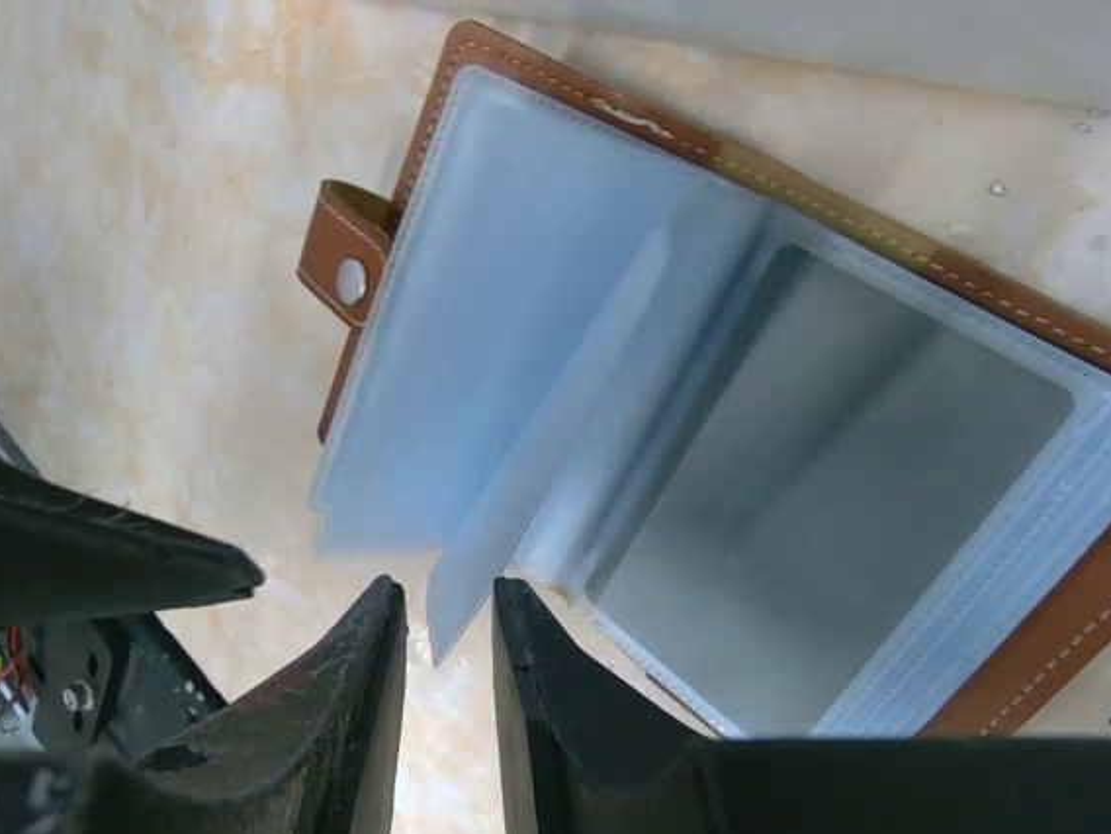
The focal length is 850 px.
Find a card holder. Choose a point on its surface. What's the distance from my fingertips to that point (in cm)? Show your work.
Where the fingertips would meet: pixel (451, 592), depth ≈ 14.9 cm
Card holder: pixel (707, 406), depth ≈ 16.7 cm
Ahead = object depth - fingertip depth = 16.7 - 14.9 = 1.8 cm
Right of the fingertips ≈ 5.0 cm
Down from the fingertips ≈ -3.4 cm
Straight-line distance = sqrt(ahead^2 + right^2 + down^2) = sqrt(1.8^2 + 5.0^2 + (-3.4)^2) = 6.3 cm
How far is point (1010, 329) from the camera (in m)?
0.13
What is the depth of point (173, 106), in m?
0.26
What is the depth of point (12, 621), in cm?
18.2
